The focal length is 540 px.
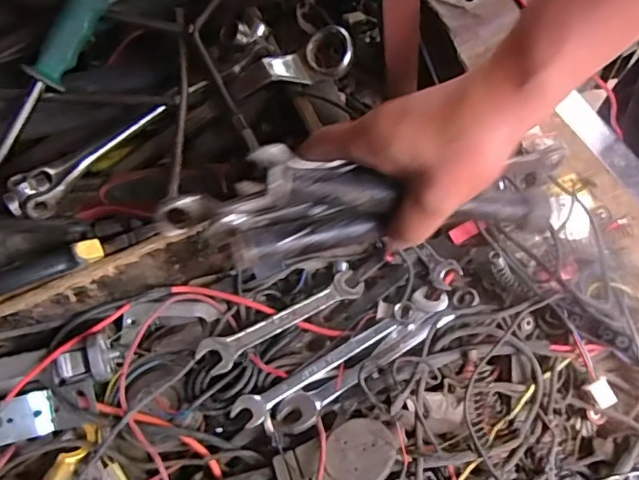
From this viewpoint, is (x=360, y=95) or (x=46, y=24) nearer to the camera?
(x=46, y=24)

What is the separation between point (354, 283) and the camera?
0.465 meters

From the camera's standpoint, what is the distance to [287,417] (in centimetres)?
40.1

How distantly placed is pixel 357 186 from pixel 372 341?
16.3cm

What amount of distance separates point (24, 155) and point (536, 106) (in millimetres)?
440

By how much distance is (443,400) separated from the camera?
40.7 centimetres

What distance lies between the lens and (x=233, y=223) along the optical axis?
12.87 inches

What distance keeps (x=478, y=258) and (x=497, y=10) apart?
0.202m

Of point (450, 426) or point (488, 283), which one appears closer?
point (450, 426)

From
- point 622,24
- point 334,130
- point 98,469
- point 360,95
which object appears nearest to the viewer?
point 622,24

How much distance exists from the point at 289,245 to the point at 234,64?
214 millimetres

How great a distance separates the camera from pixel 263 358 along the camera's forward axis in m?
0.433

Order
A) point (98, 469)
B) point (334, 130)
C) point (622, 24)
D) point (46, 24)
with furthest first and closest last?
1. point (46, 24)
2. point (98, 469)
3. point (334, 130)
4. point (622, 24)

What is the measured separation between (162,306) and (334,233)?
0.632 ft

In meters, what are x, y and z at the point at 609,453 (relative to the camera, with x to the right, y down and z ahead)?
(0.222, 0.163, 0.394)

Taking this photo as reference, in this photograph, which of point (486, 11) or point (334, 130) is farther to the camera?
point (486, 11)

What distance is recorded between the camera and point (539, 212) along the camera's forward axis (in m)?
0.330

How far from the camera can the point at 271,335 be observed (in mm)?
434

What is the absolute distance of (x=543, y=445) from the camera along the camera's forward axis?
1.289 ft

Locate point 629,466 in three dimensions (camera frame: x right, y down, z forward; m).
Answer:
(0.232, 0.169, 0.384)

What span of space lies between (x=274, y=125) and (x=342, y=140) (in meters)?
0.185

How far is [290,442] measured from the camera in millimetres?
392

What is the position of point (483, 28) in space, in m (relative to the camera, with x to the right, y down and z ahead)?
(0.130, -0.167, 0.423)
